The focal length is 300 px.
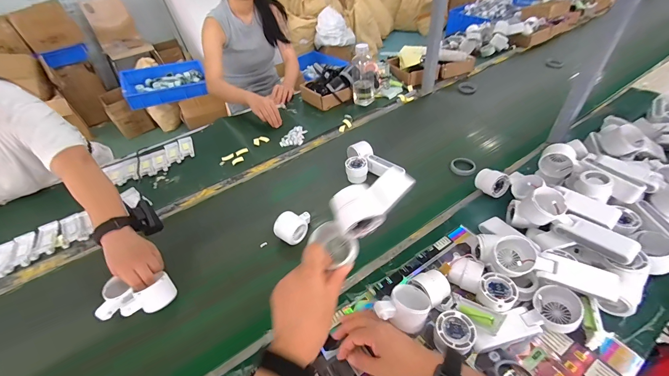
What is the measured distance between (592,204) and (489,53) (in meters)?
0.938

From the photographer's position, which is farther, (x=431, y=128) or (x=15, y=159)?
(x=431, y=128)

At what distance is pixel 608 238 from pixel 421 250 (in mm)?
290

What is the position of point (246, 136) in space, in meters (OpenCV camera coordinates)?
(-0.276, -0.162, 0.928)

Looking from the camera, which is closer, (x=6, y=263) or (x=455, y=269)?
(x=455, y=269)

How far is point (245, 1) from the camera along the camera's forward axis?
113.1 centimetres

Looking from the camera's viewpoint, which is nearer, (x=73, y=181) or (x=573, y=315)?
(x=573, y=315)

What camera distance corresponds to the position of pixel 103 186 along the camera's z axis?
0.612 meters

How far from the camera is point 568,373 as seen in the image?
16.19 inches

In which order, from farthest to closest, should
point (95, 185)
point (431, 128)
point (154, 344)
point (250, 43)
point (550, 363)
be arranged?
point (250, 43), point (431, 128), point (154, 344), point (95, 185), point (550, 363)

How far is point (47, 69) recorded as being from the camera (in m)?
2.070

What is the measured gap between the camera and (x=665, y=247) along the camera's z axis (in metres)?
0.481

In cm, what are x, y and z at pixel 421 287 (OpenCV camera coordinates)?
(13.8, 15.8, 46.9)

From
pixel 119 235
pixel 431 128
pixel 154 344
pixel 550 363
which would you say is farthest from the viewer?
pixel 431 128

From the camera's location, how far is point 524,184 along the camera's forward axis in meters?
0.601

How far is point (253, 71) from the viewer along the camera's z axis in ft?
4.356

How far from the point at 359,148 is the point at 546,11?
1247mm

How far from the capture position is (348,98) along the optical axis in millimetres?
1024

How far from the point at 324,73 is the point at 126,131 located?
6.624 ft

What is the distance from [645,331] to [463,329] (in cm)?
27.2

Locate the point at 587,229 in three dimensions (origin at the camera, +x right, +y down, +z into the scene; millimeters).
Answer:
(420, 69, 491)

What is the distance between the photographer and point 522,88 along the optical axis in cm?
132.9

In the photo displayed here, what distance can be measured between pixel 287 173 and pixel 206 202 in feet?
0.698
